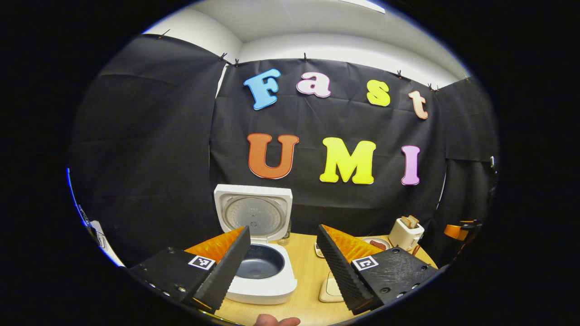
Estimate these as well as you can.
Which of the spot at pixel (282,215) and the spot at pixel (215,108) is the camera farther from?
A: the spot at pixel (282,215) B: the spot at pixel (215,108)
B: the spot at pixel (215,108)
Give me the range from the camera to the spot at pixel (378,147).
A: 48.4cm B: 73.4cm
B: 73.4cm
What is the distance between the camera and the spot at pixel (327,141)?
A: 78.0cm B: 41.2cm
A: 78.0cm
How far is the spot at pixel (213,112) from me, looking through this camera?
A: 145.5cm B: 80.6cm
B: 80.6cm
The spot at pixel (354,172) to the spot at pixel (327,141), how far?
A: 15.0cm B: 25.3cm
B: 25.3cm
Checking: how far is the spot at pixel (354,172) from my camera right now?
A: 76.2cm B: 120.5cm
A: 76.2cm
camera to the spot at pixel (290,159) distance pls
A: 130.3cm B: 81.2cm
B: 81.2cm
